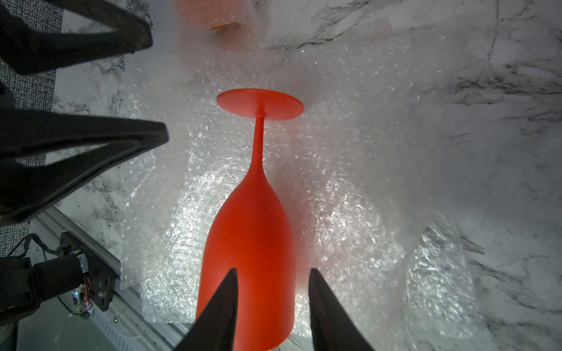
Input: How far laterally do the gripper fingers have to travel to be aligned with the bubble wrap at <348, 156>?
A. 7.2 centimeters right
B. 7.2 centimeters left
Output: A.
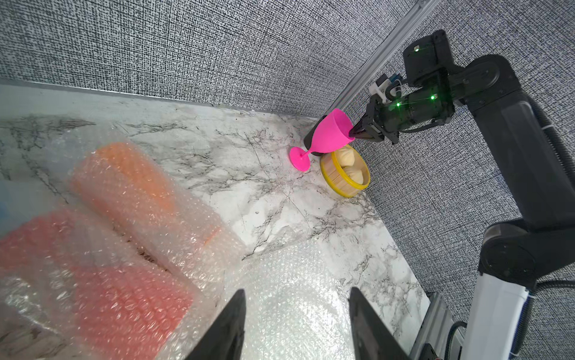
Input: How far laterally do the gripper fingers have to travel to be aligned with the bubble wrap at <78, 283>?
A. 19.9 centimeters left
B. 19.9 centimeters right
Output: A.
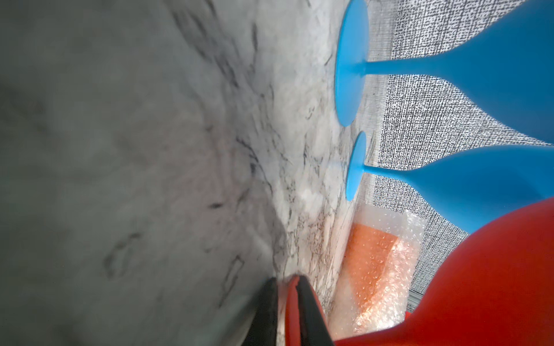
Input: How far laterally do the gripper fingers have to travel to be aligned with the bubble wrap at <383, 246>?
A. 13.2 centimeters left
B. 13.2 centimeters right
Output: B.
